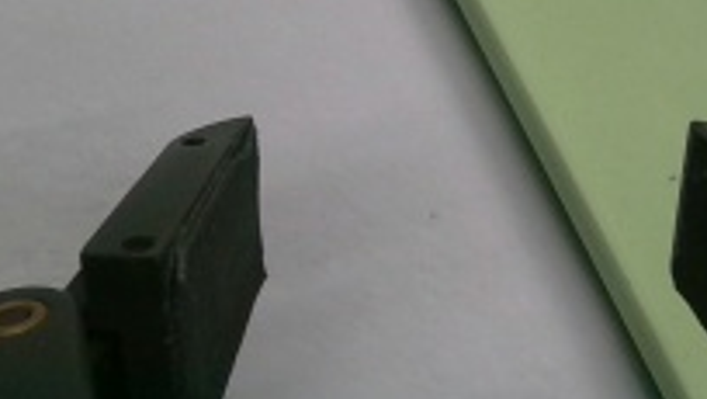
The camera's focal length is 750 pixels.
Find which of the point at (19, 275) and the point at (417, 296) lies farther from the camera.
A. the point at (417, 296)
B. the point at (19, 275)
A
What's the z-distance of the point at (327, 376) from the camera?
A. 100 mm
B. 146 mm
C. 214 mm
B
How far is the point at (282, 237) from me, looking through this camera?
A. 52 mm
B. 89 mm
C. 30 mm
D. 154 mm
D
What depth does the camera see the point at (583, 213) at?
A. 312 mm
B. 164 mm
C. 591 mm
B
